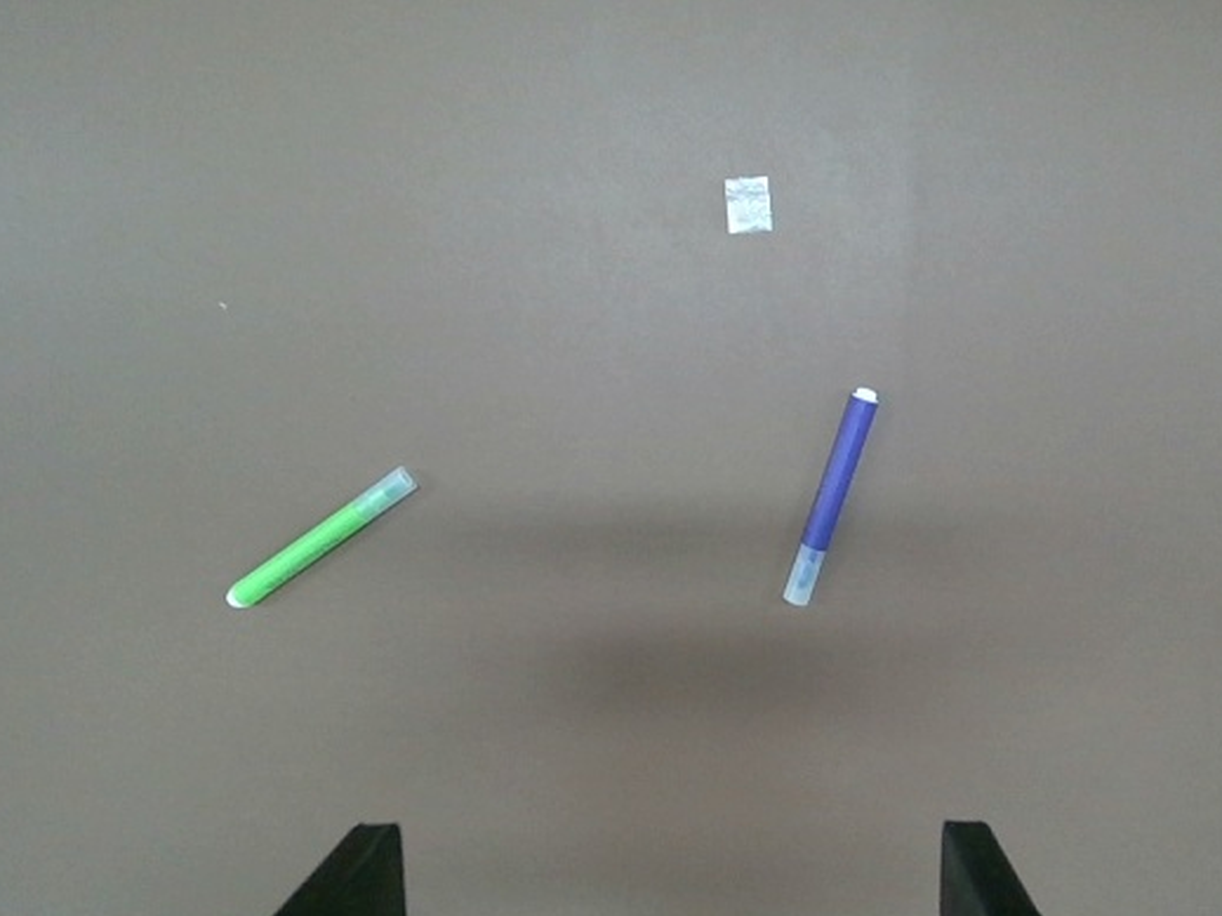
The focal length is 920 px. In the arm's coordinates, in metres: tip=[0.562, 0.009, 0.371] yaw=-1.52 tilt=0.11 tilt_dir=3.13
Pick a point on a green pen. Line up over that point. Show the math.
Green pen: at (399, 486)
Going straight down, the gripper lands at: (718, 476)
Offset right in the image ~ -0.186 m
Offset up in the image ~ -0.001 m
Image right, in the arm's axes = (cos(yaw), sin(yaw)) = (cos(-1.52), sin(-1.52)) = (0.051, -0.999)
Image up, in the arm's axes = (-sin(yaw), cos(yaw)) = (0.999, 0.051)
Move = offset right * image right + offset up * image up = -0.186 * (0.051, -0.999) + (-0.001) * (0.999, 0.051) = (-0.010, 0.186) m
Target = tip + move = (0.562, 0.009) + (-0.010, 0.186) = (0.552, 0.195) m
Distance to move = sqrt((-0.010)**2 + 0.186**2) = 0.186 m
Lined up to begin with (within 0.02 m)? 0.186 >= 0.02, so no
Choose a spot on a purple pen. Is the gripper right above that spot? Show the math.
Purple pen: at (862, 403)
Going straight down, the gripper lands at: (718, 476)
Offset right in the image ~ 0.083 m
Offset up in the image ~ 0.041 m
Image right, in the arm's axes = (cos(yaw), sin(yaw)) = (cos(-1.52), sin(-1.52)) = (0.051, -0.999)
Image up, in the arm's axes = (-sin(yaw), cos(yaw)) = (0.999, 0.051)
Move = offset right * image right + offset up * image up = 0.083 * (0.051, -0.999) + 0.041 * (0.999, 0.051) = (0.045, -0.081) m
Target = tip + move = (0.562, 0.009) + (0.045, -0.081) = (0.607, -0.072) m
Distance to move = sqrt(0.045**2 + (-0.081)**2) = 0.093 m
Lined up (within 0.02 m)? 0.093 >= 0.02, so no
